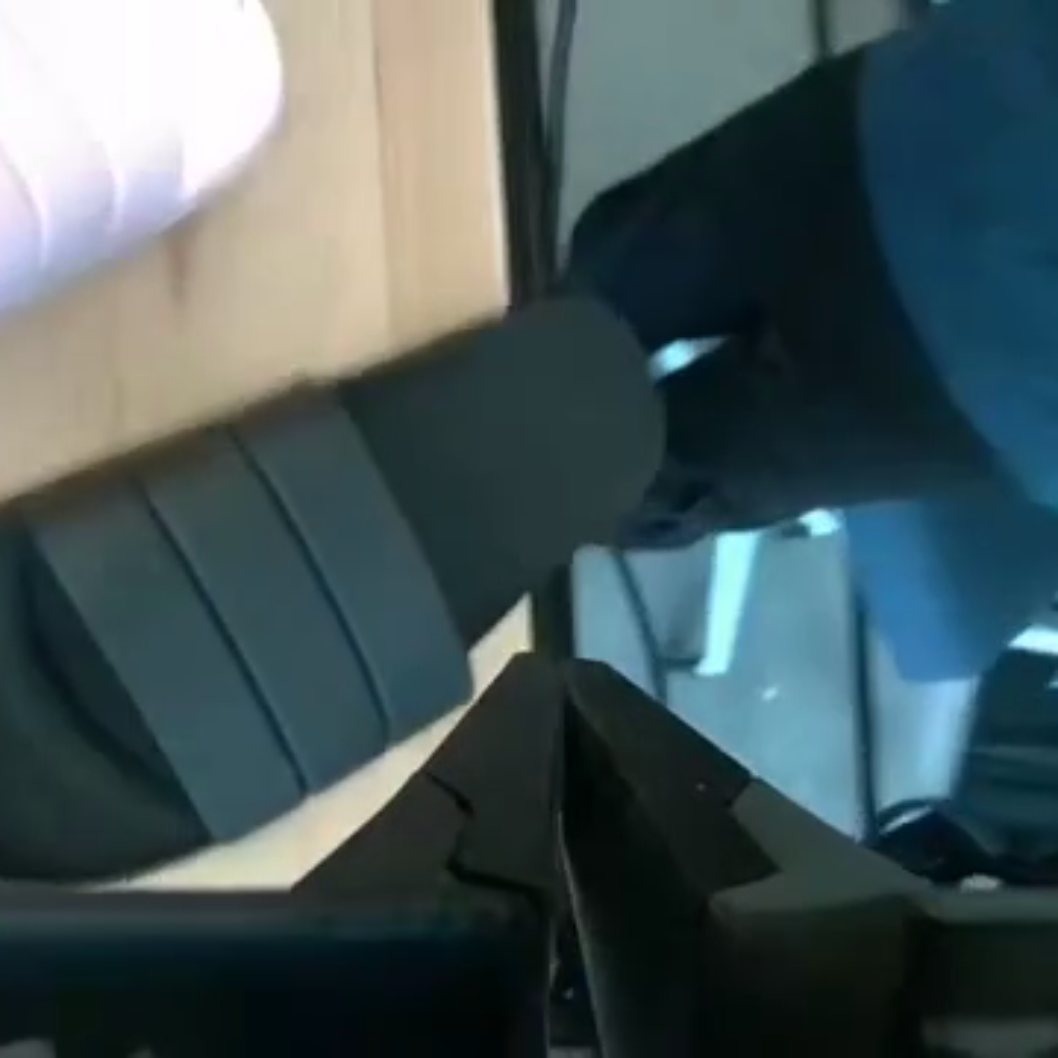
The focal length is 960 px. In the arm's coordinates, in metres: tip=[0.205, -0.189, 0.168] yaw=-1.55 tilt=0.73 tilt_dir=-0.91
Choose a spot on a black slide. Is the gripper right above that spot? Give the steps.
Black slide: at (168, 642)
Going straight down, the gripper lands at: (196, 652)
Error right in the image ≈ -0.006 m
Error up in the image ≈ 0.002 m
Image right, in the arm's axes = (cos(yaw), sin(yaw)) = (cos(-1.55), sin(-1.55)) = (0.021, -1.000)
Image up, in the arm's axes = (-sin(yaw), cos(yaw)) = (1.000, 0.021)
Move = error right * image right + error up * image up = -0.006 * (0.021, -1.000) + 0.002 * (1.000, 0.021) = (0.002, 0.006) m
Goal = tip + move = (0.205, -0.189) + (0.002, 0.006) = (0.207, -0.183) m
Distance to move = sqrt(0.002^2 + 0.006^2) = 0.006 m
Lined up (within 0.02 m)? 0.006 < 0.02, so yes
